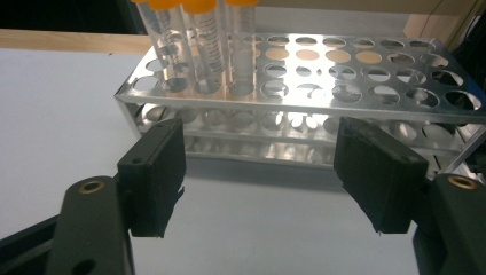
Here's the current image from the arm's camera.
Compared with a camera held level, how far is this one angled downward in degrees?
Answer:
48°
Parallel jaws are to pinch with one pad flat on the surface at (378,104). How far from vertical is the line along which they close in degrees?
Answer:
2°
